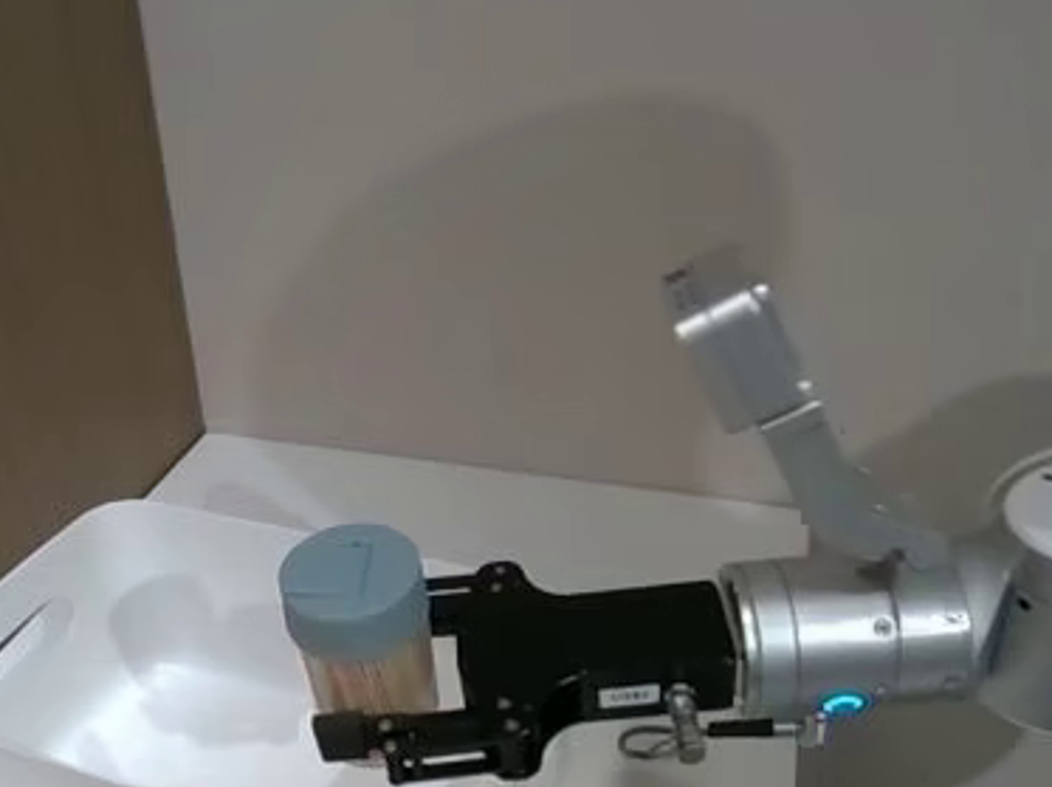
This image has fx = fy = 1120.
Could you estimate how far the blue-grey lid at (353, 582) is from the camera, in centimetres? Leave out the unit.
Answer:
38.7
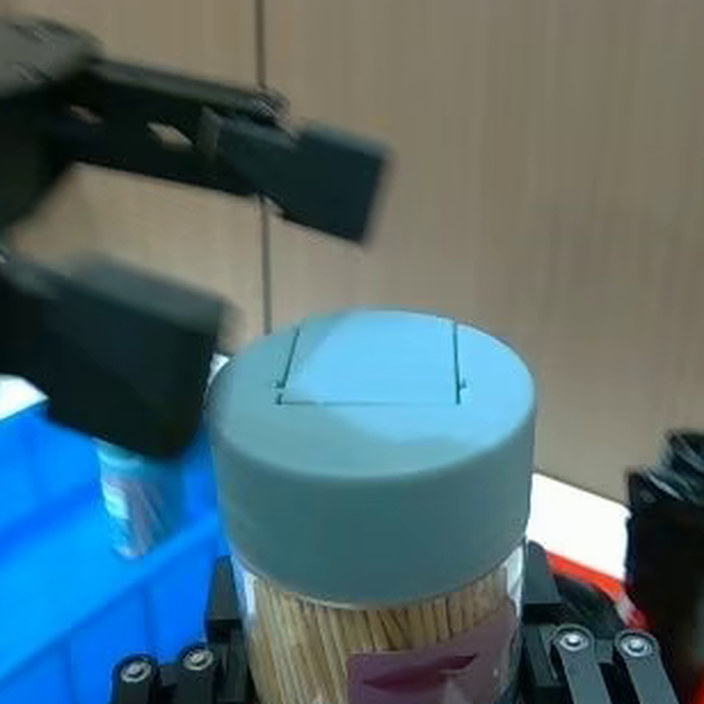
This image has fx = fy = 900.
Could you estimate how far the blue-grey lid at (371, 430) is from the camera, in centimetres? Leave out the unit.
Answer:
10.7
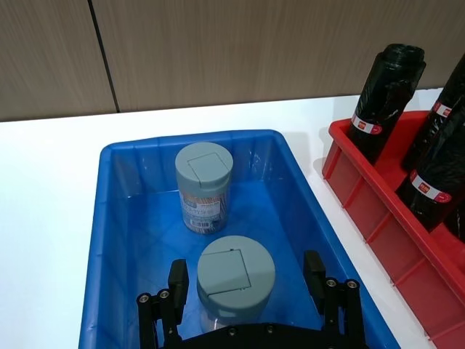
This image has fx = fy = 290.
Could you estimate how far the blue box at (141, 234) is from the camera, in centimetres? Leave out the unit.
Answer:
28.5
